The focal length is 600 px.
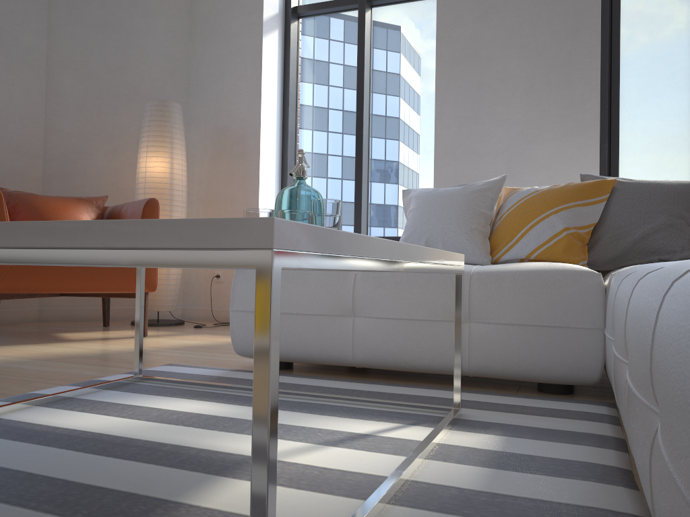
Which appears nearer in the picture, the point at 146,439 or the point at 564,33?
the point at 146,439

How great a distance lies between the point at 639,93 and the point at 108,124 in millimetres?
3710

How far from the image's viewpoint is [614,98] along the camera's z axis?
12.9ft

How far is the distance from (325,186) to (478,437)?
11.5ft

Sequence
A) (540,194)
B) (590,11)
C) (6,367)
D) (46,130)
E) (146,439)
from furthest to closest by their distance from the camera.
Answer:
(46,130) > (590,11) > (540,194) > (6,367) > (146,439)

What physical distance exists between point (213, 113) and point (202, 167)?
42cm

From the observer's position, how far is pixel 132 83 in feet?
14.7

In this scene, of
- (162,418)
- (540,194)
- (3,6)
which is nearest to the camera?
(162,418)

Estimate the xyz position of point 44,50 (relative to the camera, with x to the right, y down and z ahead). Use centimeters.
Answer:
(-213, -147, 424)

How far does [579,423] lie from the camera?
60.7 inches

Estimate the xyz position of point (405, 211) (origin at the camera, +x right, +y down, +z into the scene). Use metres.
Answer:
(0.31, -0.24, 3.00)

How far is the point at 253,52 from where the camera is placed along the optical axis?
444 cm

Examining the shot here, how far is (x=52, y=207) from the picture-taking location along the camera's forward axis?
3418 mm

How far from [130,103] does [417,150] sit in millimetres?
2176

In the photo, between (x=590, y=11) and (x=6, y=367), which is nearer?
(x=6, y=367)

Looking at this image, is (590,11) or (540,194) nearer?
(540,194)

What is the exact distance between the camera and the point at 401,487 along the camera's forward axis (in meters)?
1.05

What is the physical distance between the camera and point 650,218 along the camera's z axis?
239 cm

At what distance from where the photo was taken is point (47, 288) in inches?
120

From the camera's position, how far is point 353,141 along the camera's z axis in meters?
4.63

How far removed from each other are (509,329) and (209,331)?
2.31 metres

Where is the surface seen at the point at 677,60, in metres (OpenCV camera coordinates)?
(2.13, -1.27, 3.83)

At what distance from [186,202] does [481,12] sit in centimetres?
235
